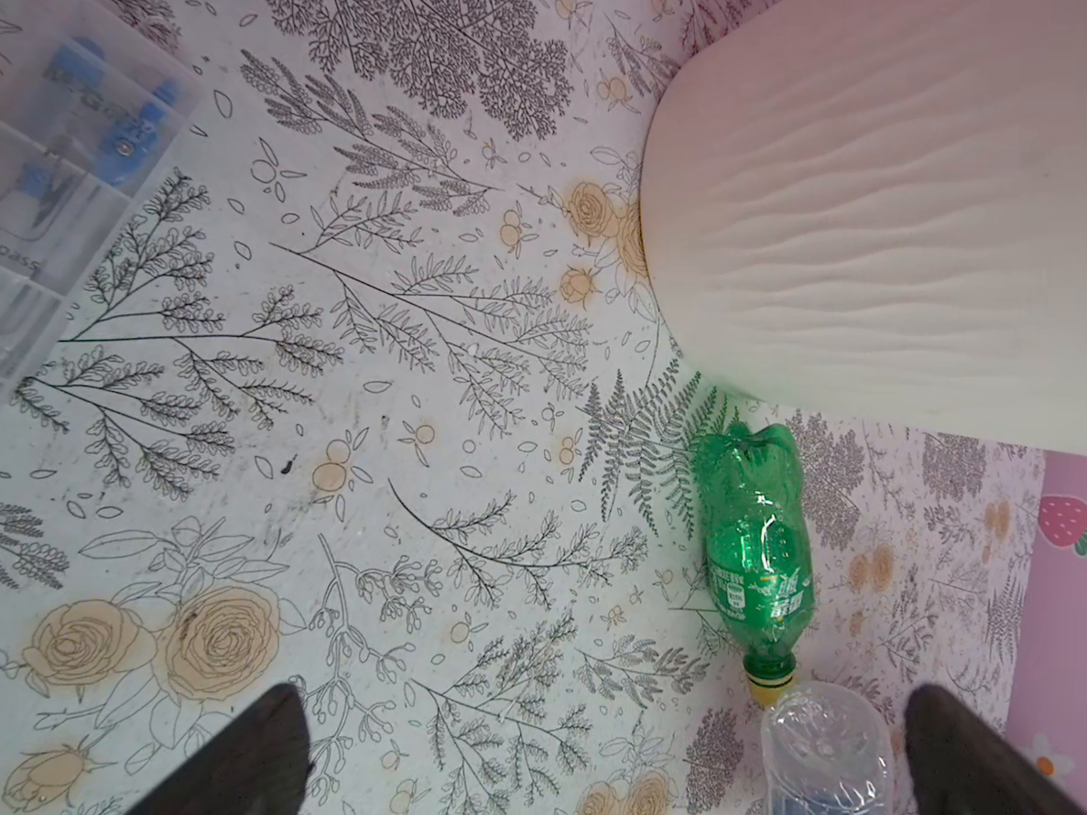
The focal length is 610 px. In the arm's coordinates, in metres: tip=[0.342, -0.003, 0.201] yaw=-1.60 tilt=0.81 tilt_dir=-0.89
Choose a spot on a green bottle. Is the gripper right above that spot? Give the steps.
Green bottle: pixel (744, 466)
Spot straight below the gripper: (302, 518)
Error right in the picture ≈ 0.220 m
Error up in the picture ≈ 0.004 m
Picture right, in the arm's axes = (cos(yaw), sin(yaw)) = (cos(-1.60), sin(-1.60)) = (-0.029, -1.000)
Picture up, in the arm's axes = (-sin(yaw), cos(yaw)) = (1.000, -0.029)
Move = error right × picture right + error up × picture up = 0.220 × (-0.029, -1.000) + 0.004 × (1.000, -0.029) = (-0.002, -0.220) m
Target = tip + move = (0.342, -0.003) + (-0.002, -0.220) = (0.340, -0.223) m
Length of the move = √((-0.002)² + (-0.220)²) = 0.220 m
Lined up (within 0.02 m)? 0.220 ≥ 0.02, so no
